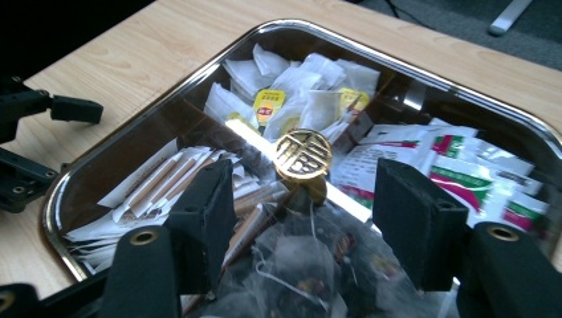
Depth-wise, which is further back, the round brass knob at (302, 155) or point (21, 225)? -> Point (21, 225).
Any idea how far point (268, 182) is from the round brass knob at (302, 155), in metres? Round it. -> About 0.04 m.
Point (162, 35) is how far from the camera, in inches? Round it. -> About 15 in.
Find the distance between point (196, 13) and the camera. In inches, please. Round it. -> About 15 in.
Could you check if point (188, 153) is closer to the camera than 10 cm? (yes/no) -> No.
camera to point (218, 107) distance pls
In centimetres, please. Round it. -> About 23 cm.
